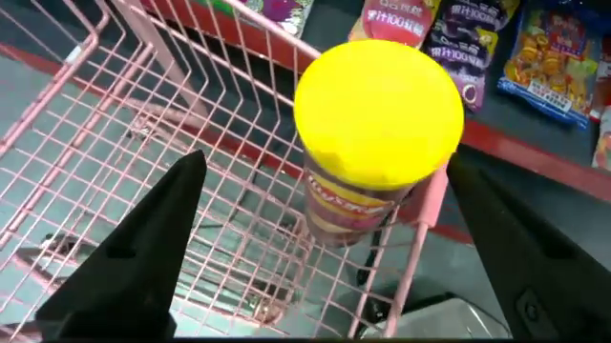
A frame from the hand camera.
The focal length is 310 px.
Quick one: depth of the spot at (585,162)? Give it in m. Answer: Looks like 0.497 m.
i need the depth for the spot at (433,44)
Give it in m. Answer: The spot at (433,44) sits about 0.508 m away.
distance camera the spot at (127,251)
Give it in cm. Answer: Roughly 8.2 cm from the viewpoint.
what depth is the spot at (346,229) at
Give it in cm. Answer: The depth is 20.6 cm.
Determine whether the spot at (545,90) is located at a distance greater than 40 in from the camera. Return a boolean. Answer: False
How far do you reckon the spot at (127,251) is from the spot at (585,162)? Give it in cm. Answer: Looks like 64.7 cm.
